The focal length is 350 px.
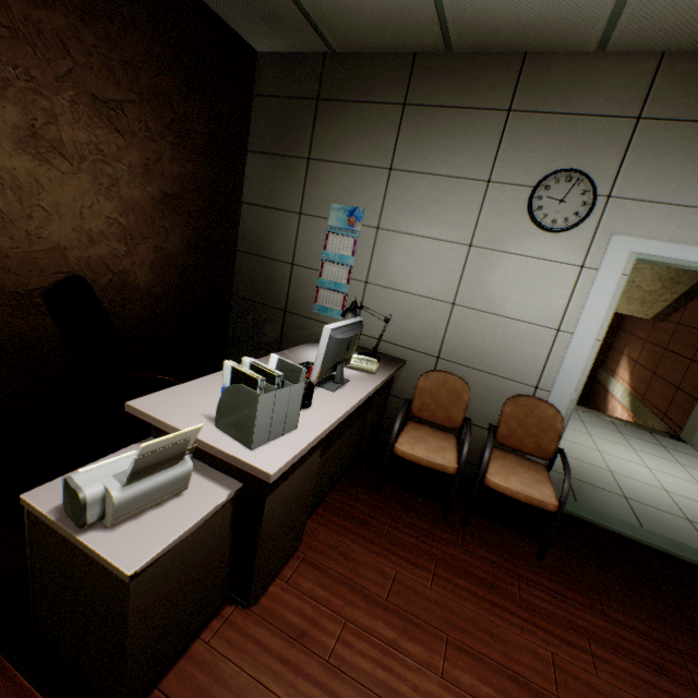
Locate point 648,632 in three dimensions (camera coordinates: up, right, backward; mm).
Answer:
(-1620, 1714, -1998)

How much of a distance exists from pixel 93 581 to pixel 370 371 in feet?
6.20

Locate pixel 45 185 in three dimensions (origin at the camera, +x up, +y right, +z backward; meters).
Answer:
(0.99, -1.84, -2.12)

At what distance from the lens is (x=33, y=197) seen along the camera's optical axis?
2084 mm

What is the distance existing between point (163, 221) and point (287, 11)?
1830 mm

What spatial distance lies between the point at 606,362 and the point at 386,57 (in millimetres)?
9634

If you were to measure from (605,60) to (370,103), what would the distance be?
1.66 metres

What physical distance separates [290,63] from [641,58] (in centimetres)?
268

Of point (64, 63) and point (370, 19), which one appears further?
point (370, 19)

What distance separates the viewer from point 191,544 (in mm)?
1273

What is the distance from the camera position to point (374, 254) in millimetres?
3172

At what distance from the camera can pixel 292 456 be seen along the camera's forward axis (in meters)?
1.45

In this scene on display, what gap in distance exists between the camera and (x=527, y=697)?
61.4 inches

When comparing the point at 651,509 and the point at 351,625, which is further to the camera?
the point at 651,509

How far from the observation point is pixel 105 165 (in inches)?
93.7

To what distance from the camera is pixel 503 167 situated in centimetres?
266

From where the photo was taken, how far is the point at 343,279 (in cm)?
332

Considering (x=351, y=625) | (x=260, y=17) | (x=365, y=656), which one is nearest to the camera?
(x=365, y=656)

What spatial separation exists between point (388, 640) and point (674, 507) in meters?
3.38

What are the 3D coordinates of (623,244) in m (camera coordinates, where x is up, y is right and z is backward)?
(0.73, 1.92, -2.44)

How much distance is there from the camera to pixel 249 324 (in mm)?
3873

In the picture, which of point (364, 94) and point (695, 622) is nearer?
point (695, 622)

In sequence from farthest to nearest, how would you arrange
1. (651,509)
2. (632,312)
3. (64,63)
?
(632,312) > (651,509) > (64,63)
